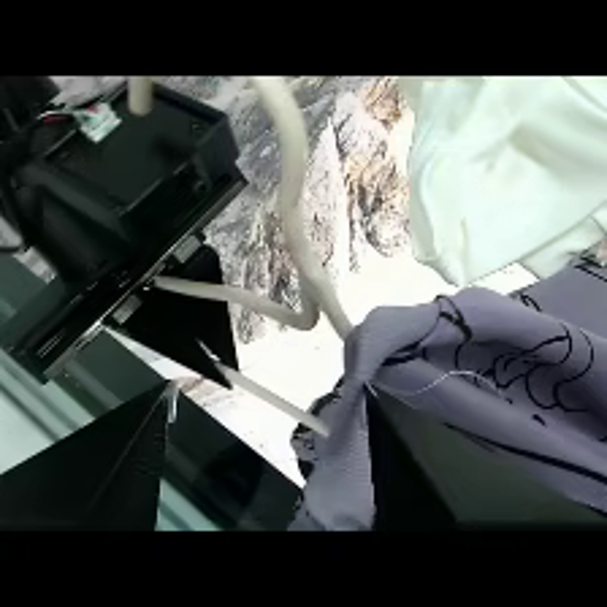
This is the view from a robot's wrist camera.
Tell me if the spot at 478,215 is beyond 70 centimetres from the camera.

no

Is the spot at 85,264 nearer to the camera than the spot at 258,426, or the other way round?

Looks like the spot at 85,264.

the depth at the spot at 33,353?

Roughly 27.1 centimetres from the viewpoint.

